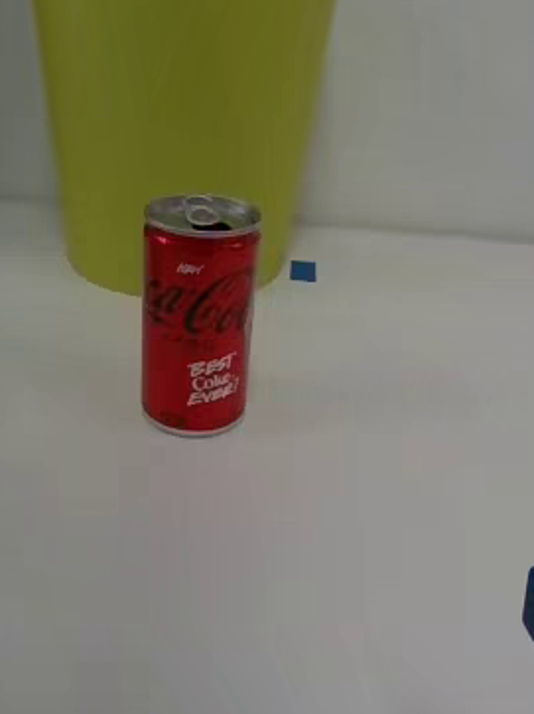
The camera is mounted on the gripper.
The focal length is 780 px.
the surface at [306, 172] depth: 64.9 centimetres
the surface at [123, 107] distance from lens: 44.1 centimetres
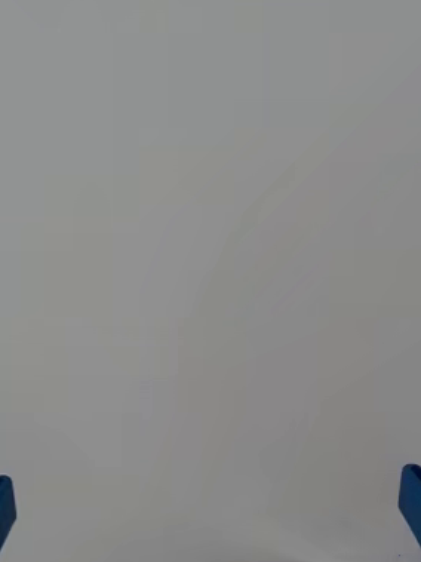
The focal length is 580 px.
the surface at [257, 487] depth: 23.5 centimetres
the surface at [68, 392] distance from lens: 26.7 centimetres
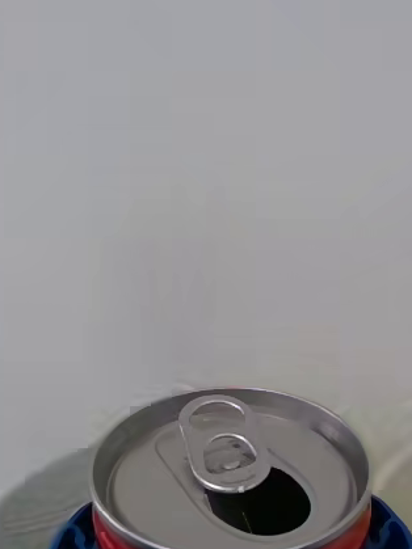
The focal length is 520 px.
the surface at [8, 21] depth: 44.0 centimetres
the surface at [133, 400] distance from lens: 47.3 centimetres
